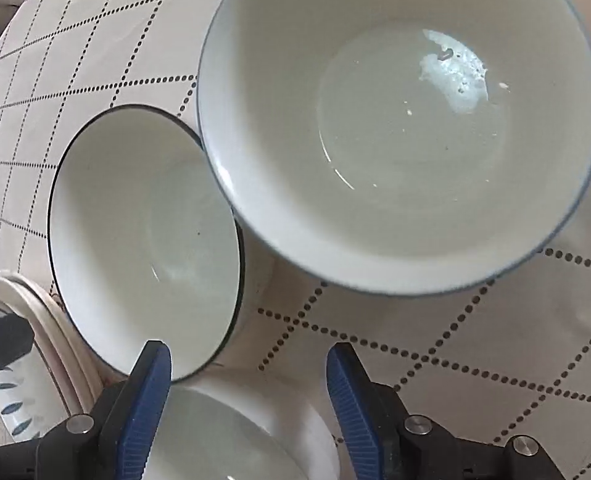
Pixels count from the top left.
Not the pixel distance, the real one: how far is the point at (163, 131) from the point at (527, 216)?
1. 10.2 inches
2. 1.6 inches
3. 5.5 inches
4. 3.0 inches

3. 5.5 inches

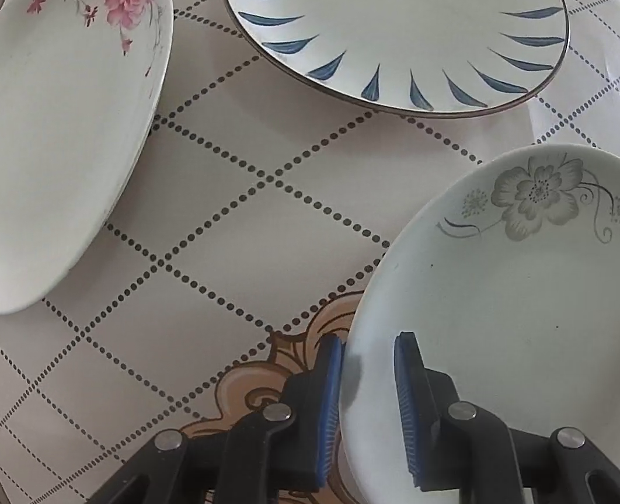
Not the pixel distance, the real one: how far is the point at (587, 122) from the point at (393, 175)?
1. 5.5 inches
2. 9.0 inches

1. 5.5 inches

